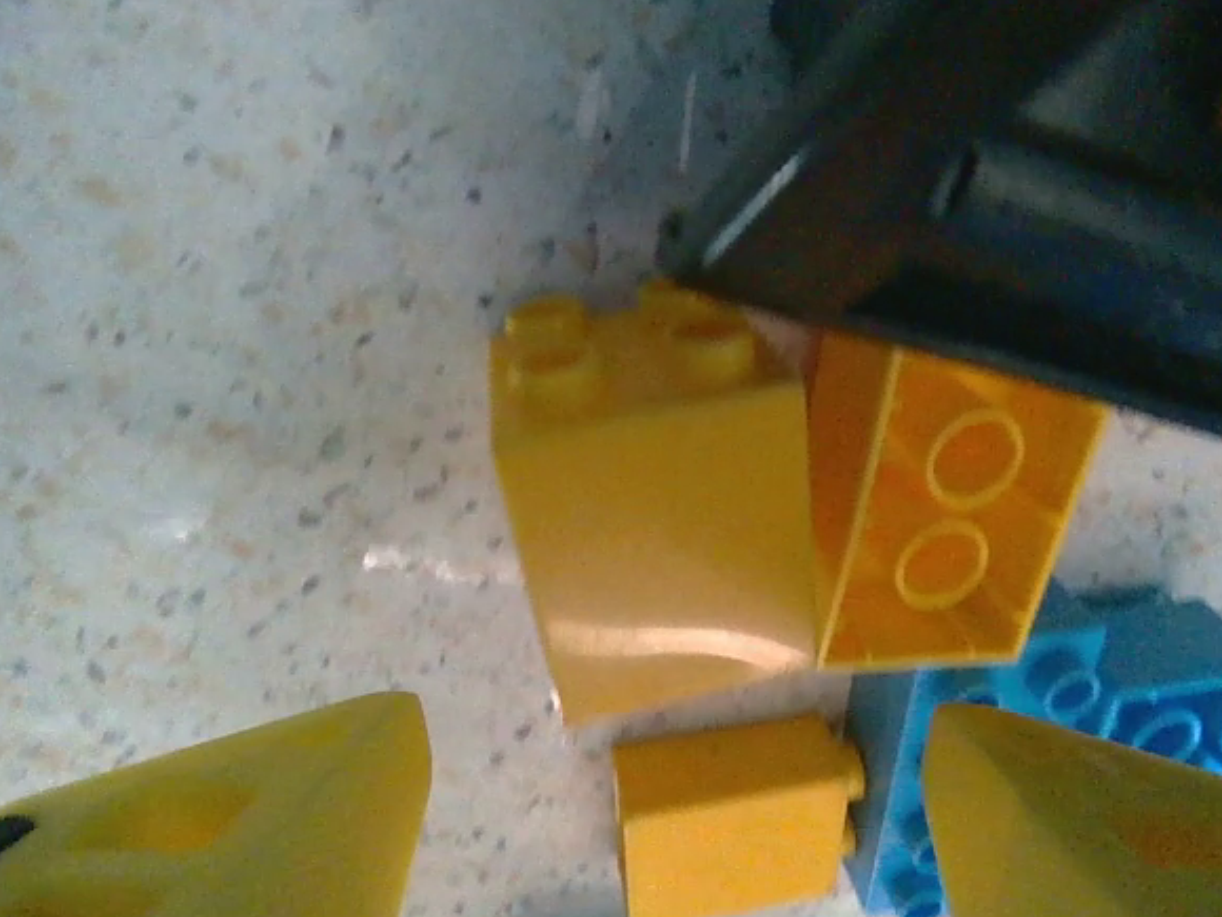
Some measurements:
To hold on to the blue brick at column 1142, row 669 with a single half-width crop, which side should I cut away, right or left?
left
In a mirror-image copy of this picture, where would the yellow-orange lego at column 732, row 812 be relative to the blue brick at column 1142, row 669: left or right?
right
